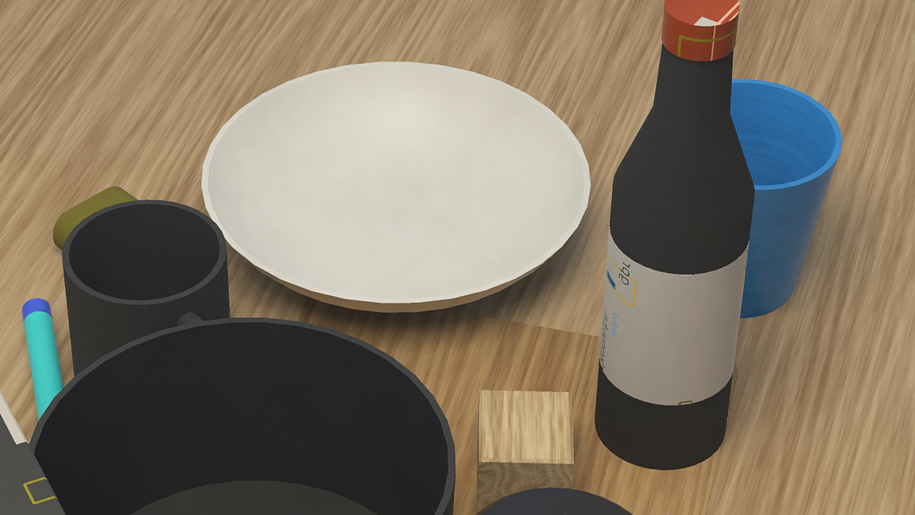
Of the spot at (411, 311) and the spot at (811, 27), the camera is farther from the spot at (811, 27).
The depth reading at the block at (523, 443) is 1103 mm.
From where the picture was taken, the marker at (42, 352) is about 1175 mm away.
